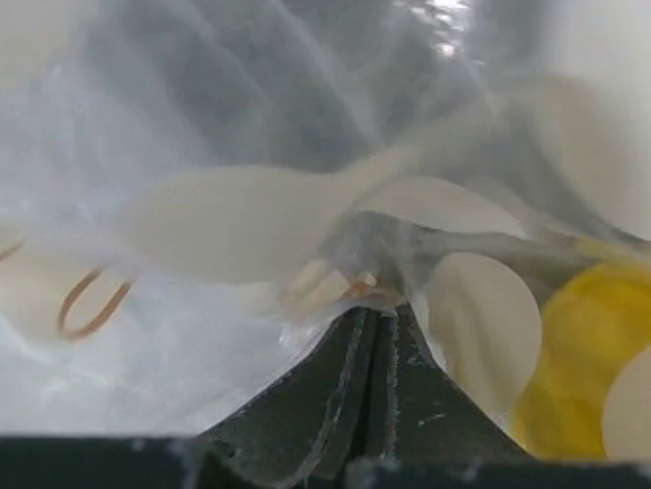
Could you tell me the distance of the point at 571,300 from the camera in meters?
0.13

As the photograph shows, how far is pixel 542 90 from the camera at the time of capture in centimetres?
12.2

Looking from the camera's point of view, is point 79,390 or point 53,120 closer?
point 53,120

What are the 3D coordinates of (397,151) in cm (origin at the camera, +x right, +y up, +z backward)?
(1.2, 1.6, -12.9)

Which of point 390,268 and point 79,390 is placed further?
point 79,390

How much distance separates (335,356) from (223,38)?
5.0cm

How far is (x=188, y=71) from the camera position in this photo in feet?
0.39

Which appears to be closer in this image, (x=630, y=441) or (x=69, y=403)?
(x=630, y=441)

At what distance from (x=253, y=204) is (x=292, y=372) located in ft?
0.13

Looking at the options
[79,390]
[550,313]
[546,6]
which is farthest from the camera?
[79,390]

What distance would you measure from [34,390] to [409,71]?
10.0cm

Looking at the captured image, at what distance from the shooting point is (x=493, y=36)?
11.7 cm

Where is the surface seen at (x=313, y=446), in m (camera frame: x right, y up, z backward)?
(-0.001, -0.020, -0.079)

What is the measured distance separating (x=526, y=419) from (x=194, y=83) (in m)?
0.08

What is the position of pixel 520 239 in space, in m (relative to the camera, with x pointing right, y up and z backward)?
(0.035, 0.001, -0.135)

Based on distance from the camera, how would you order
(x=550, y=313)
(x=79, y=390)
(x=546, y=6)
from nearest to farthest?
(x=546, y=6)
(x=550, y=313)
(x=79, y=390)

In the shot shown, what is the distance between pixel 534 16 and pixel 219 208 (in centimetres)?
6.1

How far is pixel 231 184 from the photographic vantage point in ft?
0.43

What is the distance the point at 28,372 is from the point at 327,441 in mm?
97

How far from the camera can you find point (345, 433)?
83 millimetres

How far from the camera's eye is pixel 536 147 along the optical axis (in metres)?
0.13

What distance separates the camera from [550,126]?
125mm

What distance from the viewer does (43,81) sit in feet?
0.39
